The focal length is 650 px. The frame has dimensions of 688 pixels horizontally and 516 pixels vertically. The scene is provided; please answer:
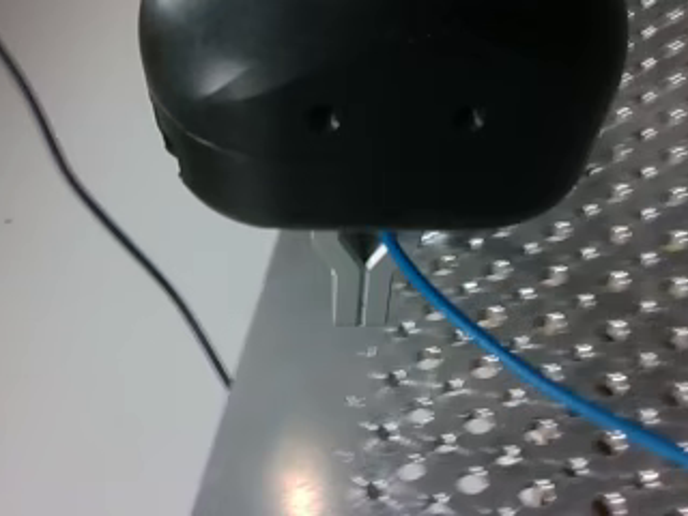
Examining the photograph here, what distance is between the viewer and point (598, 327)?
23.3cm

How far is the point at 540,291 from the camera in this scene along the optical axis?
0.803 feet

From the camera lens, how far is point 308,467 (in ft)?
0.742

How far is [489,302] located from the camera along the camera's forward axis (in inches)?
9.70

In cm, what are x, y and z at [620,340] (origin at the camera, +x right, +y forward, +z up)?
(9.5, 23.0, -2.9)

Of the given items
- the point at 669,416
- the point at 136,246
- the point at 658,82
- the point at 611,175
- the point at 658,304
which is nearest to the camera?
the point at 669,416

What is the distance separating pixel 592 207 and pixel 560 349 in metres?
0.062

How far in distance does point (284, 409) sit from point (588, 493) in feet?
0.343

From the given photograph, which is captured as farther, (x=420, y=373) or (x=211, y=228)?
(x=211, y=228)

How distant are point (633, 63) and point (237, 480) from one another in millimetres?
240

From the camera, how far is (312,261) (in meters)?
0.271

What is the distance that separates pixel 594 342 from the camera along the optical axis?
9.08 inches

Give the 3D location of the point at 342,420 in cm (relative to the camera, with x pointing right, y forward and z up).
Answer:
(0.0, 23.3, -5.8)

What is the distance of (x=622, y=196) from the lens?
26.1 cm

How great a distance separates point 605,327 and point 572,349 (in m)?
0.014

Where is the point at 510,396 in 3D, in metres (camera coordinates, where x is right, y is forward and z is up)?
(0.057, 0.226, -0.048)

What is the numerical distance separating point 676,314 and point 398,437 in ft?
0.342

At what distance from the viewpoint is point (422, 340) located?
0.798 ft

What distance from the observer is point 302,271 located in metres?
0.269

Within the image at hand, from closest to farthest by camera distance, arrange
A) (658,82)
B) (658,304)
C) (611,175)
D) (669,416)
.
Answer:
(669,416) < (658,304) < (611,175) < (658,82)

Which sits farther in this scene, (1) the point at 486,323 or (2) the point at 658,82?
(2) the point at 658,82

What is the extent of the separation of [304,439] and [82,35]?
1.027ft

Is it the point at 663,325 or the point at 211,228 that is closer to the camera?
the point at 663,325
